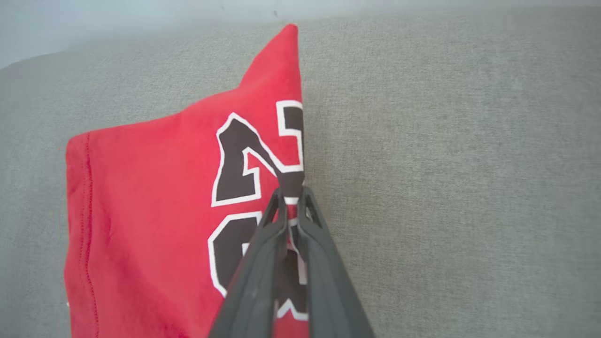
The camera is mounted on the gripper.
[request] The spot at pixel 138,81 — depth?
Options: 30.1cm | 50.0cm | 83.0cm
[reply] 30.1cm
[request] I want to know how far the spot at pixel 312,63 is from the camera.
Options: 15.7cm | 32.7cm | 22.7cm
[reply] 22.7cm
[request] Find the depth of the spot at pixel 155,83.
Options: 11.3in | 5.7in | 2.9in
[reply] 11.3in
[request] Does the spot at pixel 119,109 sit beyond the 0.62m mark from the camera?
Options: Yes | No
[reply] No
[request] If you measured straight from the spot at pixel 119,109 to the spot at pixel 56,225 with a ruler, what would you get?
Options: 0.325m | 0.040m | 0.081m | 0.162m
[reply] 0.162m
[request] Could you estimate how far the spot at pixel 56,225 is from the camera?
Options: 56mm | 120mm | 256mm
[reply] 256mm
